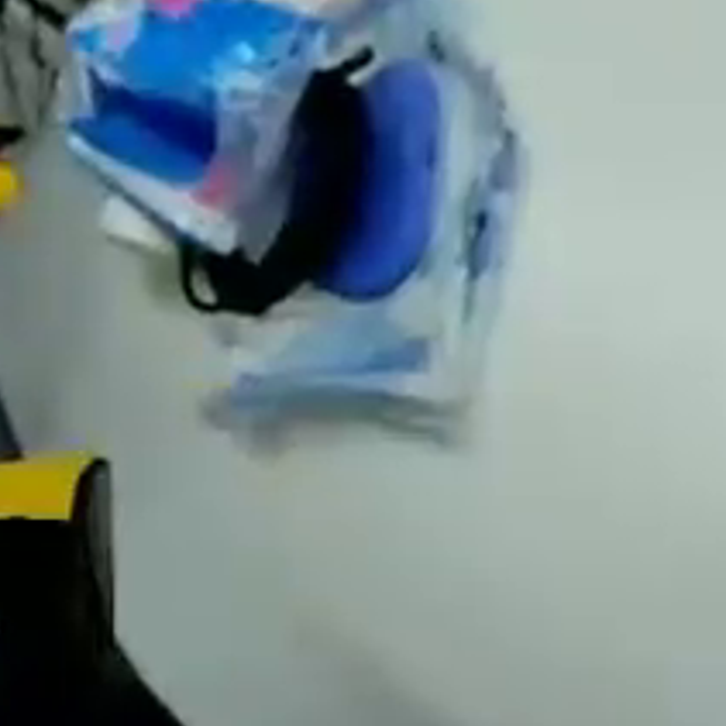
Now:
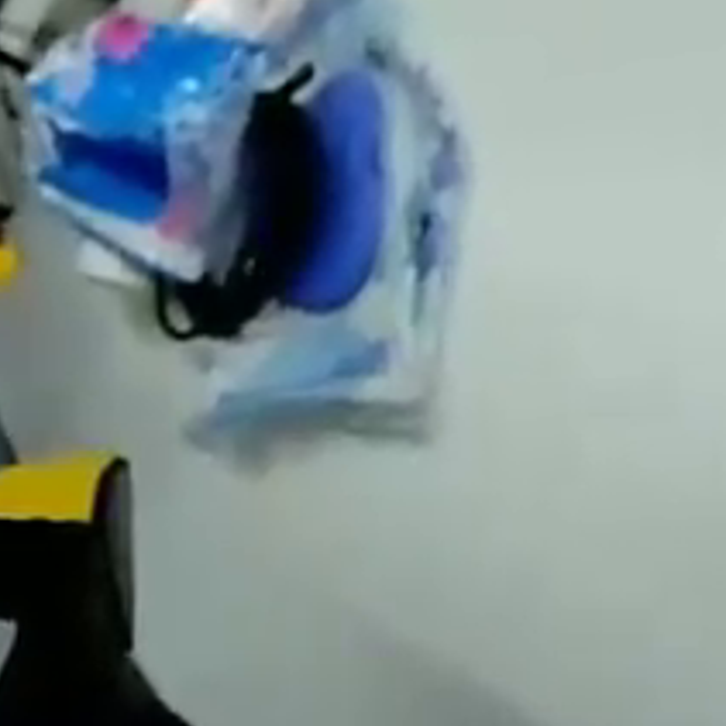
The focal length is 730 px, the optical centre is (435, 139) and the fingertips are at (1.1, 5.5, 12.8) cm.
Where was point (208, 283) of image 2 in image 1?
[240, 258]
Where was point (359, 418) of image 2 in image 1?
[393, 412]
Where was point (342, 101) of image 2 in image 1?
[397, 89]
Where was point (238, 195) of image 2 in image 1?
[284, 171]
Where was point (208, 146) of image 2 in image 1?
[259, 118]
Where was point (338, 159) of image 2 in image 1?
[390, 147]
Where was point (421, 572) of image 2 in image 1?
[442, 577]
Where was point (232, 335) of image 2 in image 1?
[260, 313]
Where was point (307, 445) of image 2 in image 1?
[331, 433]
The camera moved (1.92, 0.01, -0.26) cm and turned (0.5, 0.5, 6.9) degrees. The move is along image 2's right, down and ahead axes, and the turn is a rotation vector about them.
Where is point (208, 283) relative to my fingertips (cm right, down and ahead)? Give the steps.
In image 1: (240, 258)
Lens distortion: too large to triangulate
Depth by eye ≈ 29.0 cm
Right of the camera ≈ -9.5 cm
Down from the camera ≈ 6.0 cm
Offset = (right, down, depth) − fingertips = (-9.5, 6.0, 29.0) − (1.1, 5.5, 12.8) = (-10.6, 0.5, 16.2) cm
Would closing now pinch that exact spot? no
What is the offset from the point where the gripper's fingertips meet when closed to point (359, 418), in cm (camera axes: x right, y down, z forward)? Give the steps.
In image 1: (393, 412)
Lens distortion: significant, but it mostly cancels in the depth
Without the rotation = (393, 412) rotated by (-0.5, -0.5, -6.9) degrees = (420, 423)
Disparity in x = 420 − 359 = 61 px
Pixels from centre = 420 − 435 = -15 px
Depth = (focal length × move right − pixels from centre × move ahead) ÷ disparity = (730 × 1.92 − (-15) × (-0.26)) ÷ 61 = (1401.6 − 3.9) ÷ 61 = 1397.7 ÷ 61 = 22.9 cm
Right of the camera ≈ -2.5 cm
Down from the camera ≈ 9.3 cm
Offset = (right, down, depth) − fingertips = (-2.5, 9.3, 22.9) − (1.1, 5.5, 12.8) = (-3.6, 3.8, 10.1) cm
Would closing now pinch that exact spot? no
